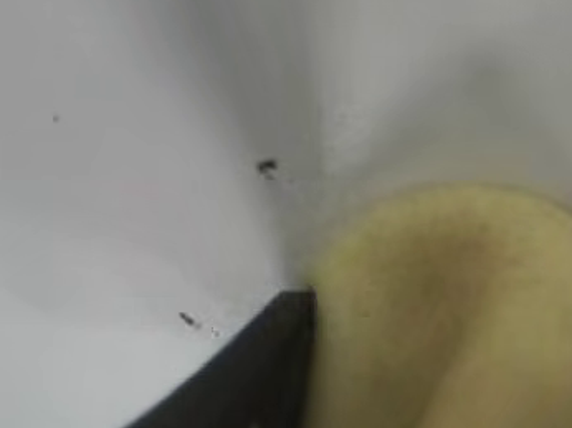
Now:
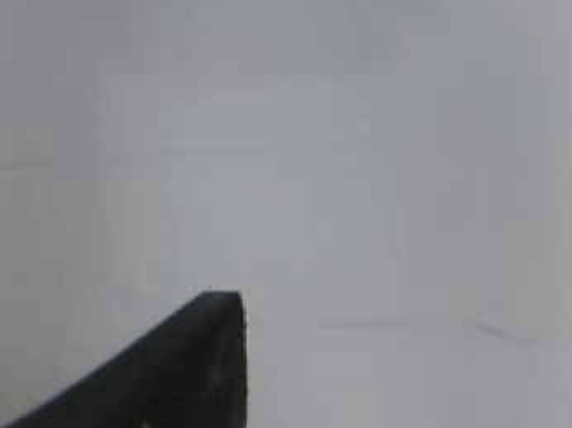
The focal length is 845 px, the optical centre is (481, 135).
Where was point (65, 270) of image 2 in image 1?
out of view
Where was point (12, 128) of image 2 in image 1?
out of view
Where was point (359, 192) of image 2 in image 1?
out of view
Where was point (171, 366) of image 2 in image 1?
on the gripper
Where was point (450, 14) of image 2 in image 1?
out of view
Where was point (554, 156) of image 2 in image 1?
out of view
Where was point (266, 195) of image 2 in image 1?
out of view
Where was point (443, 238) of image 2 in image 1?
out of view
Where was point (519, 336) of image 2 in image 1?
out of view
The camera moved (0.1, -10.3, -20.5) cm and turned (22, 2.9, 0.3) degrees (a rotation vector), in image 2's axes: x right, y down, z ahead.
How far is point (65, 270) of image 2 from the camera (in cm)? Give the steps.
Match in image 1: out of view, so can't triangulate
Depth by eye ≈ 31.8 cm
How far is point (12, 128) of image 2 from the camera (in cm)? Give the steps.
Match in image 1: out of view, so can't triangulate
Depth by eye ≈ 32.1 cm
